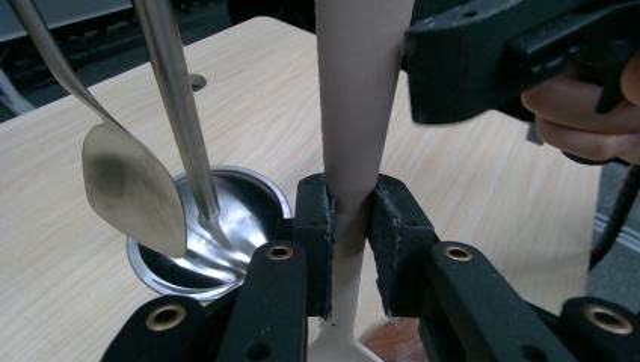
- What is the true 3D distance from the spot at pixel x=150, y=157 to the spot at pixel x=619, y=122 in cm? A rough figure will do. Answer in a sentence.
- The 3D distance between the spot at pixel x=150, y=157 and the spot at pixel x=619, y=122 comes to 22 centimetres.
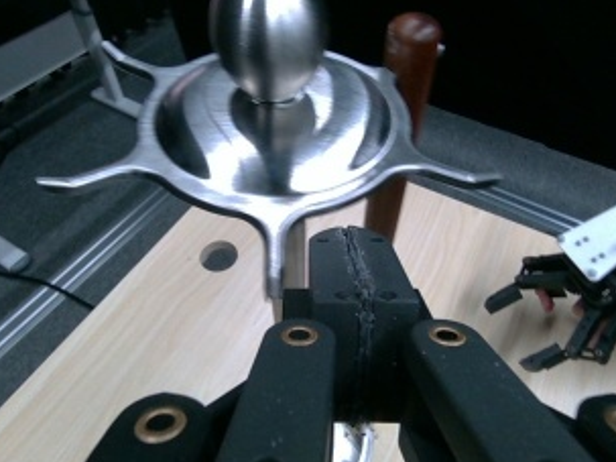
- What is the true 3D distance from the spot at pixel x=94, y=320 to the spot at pixel x=462, y=228 in cm? A rough figure will do. Answer in a sentence.
- The 3D distance between the spot at pixel x=94, y=320 and the spot at pixel x=462, y=228 comes to 49 centimetres.
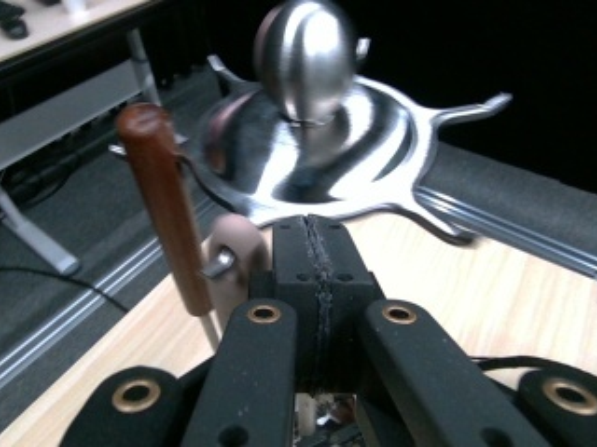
- What is the true 3D distance from the spot at pixel x=28, y=356 to the spot at pixel x=262, y=51 in cm? A rough figure will do. Answer in a sentence.
- The 3D distance between the spot at pixel x=28, y=356 and the spot at pixel x=262, y=51 comes to 144 centimetres.
